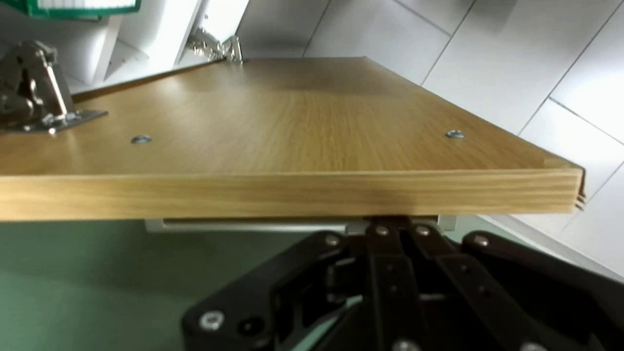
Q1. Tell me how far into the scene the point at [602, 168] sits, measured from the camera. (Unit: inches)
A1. 33.2 inches.

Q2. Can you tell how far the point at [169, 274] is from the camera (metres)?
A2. Close to 0.247 metres.

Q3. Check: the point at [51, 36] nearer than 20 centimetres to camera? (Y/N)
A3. N

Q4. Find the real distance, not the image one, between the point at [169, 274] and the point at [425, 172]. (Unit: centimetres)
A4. Somewhere around 19.2 centimetres.

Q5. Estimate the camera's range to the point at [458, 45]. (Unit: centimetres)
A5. Close to 77.5 centimetres.

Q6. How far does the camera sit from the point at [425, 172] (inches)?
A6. Its depth is about 5.5 inches.

